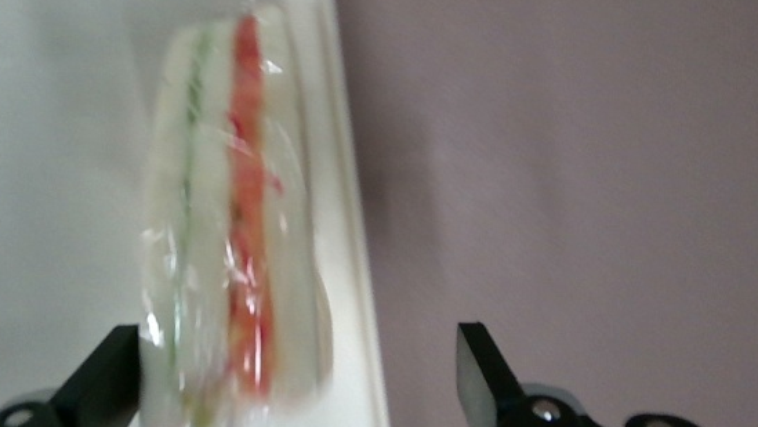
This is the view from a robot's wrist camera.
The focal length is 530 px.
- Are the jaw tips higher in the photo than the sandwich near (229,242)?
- No.
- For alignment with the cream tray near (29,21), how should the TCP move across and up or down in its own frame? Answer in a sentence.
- Getting the TCP in line with the cream tray near (29,21) takes 4.8 in to the left and 3.8 in up.
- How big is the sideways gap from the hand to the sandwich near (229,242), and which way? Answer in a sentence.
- Lining my fingers up with the sandwich near (229,242) takes a sideways move of 0.7 in to the left.
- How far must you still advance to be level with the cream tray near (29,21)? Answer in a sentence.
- Counting only the direction the gripper points, the cream tray near (29,21) is ahead of the jaw tips by 3.2 in.
